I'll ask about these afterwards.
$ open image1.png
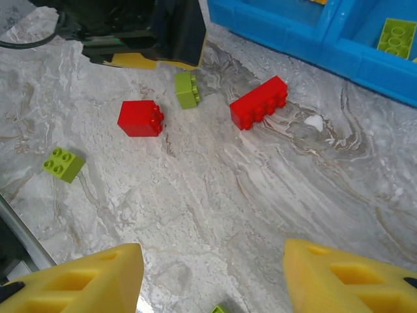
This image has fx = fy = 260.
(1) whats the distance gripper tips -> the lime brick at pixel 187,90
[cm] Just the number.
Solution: 22.7
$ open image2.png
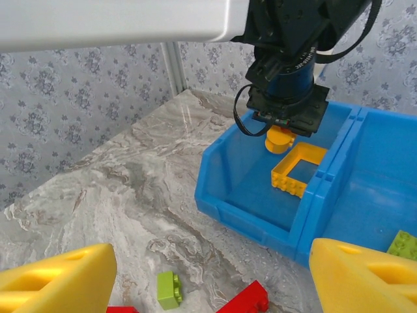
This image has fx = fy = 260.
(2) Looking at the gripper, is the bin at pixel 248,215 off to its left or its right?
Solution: right
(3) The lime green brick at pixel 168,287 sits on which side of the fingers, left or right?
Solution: left
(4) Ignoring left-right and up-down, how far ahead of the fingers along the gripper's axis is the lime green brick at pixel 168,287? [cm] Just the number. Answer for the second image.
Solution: 13.2
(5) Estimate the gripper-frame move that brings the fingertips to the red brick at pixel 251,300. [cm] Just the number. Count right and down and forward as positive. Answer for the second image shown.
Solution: [4.4, 18.3, 11.0]
